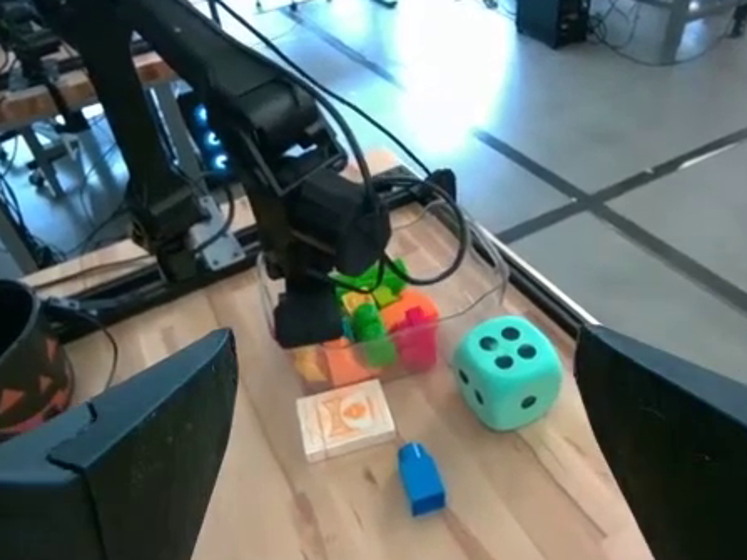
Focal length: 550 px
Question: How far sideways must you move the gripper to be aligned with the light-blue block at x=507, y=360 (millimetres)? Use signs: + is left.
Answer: -120

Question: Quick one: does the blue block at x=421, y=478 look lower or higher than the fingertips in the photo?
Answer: lower

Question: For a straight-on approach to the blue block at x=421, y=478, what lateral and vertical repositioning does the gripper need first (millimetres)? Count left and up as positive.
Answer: -36, -292

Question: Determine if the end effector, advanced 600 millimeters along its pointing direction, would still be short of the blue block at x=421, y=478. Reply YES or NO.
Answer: NO

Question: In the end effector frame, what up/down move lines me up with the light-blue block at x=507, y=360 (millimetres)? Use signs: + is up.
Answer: -210

